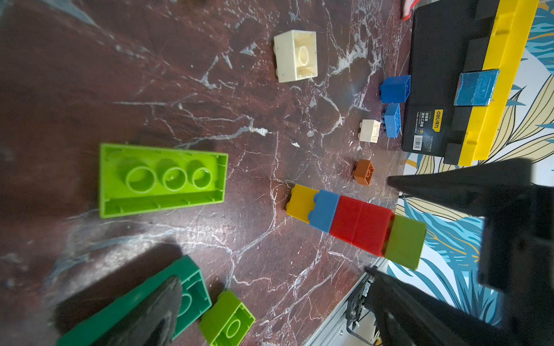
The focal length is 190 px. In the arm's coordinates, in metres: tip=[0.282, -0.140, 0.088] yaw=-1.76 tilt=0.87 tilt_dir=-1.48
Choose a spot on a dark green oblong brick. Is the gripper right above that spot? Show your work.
Dark green oblong brick: pixel (191, 285)
Where the gripper would land: (202, 228)
Error right in the picture ≈ -0.020 m
Error up in the picture ≈ -0.020 m
Picture right, in the arm's axes = (cos(yaw), sin(yaw)) = (cos(-1.76), sin(-1.76)) = (-0.188, -0.982)
Picture up, in the arm's axes = (-sin(yaw), cos(yaw)) = (0.982, -0.188)
Move = error right × picture right + error up × picture up = -0.020 × (-0.188, -0.982) + (-0.020) × (0.982, -0.188) = (-0.016, 0.023) m
New position = tip + move = (0.282, -0.140) + (-0.016, 0.023) = (0.266, -0.117) m
Length of the move = √((-0.016)² + 0.023²) = 0.028 m
Lined up (within 0.02 m)? 0.028 ≥ 0.02, so no
